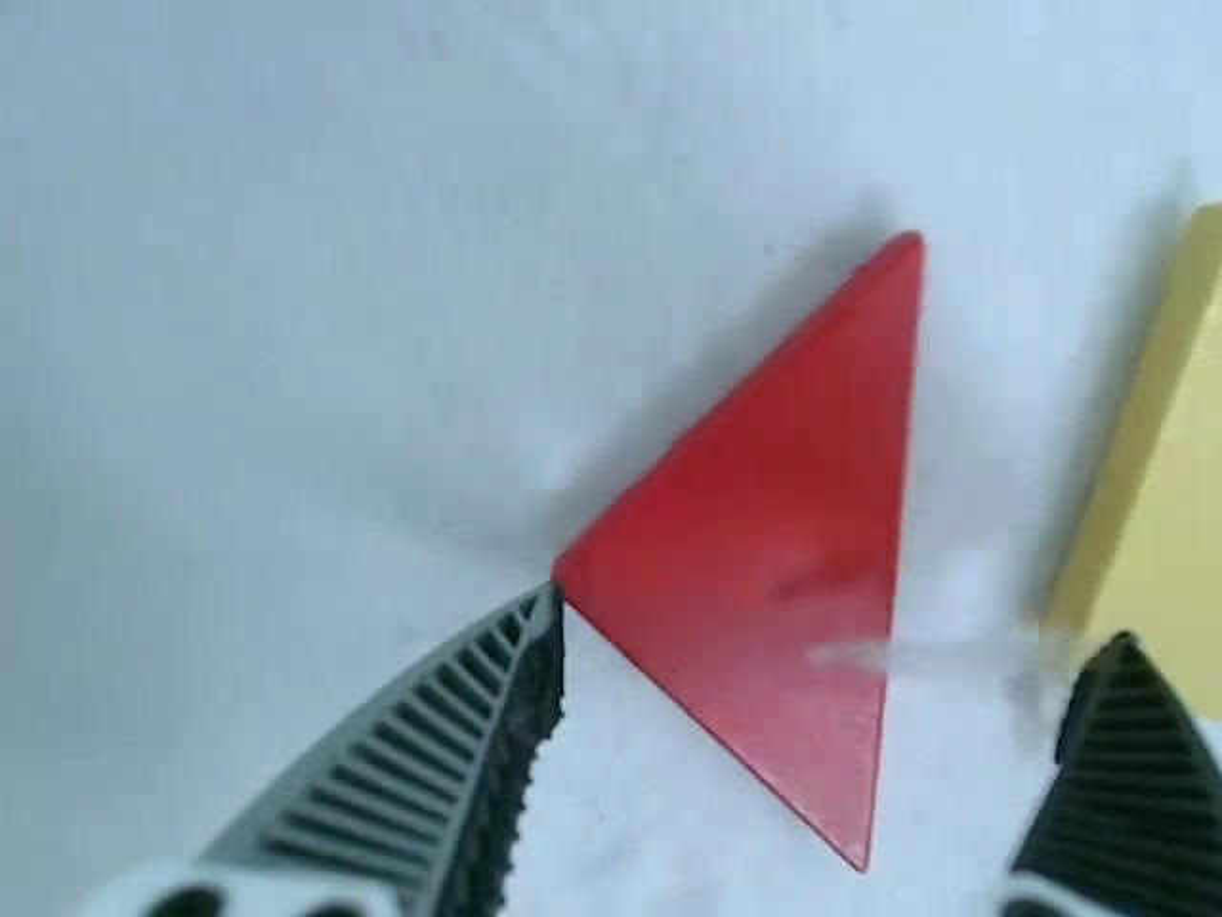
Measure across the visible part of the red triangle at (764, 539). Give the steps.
True span: about 4.2 cm
Opposite edges: (591, 522), (897, 553)
Apparent span = sqrt((897 - 591)^2 + (553 - 522)^2) = 308 px
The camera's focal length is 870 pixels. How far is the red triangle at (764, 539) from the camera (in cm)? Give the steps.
Depth = focal length * true span / apparent span = 870 * 4.2 / 308 = 11.9 cm
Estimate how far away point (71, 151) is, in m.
0.103
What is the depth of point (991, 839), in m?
0.136
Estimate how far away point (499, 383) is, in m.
0.113
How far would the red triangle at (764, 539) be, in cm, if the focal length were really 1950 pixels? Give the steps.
Depth = focal length * true span / apparent span = 1950 * 4.2 / 308 = 26.6 cm
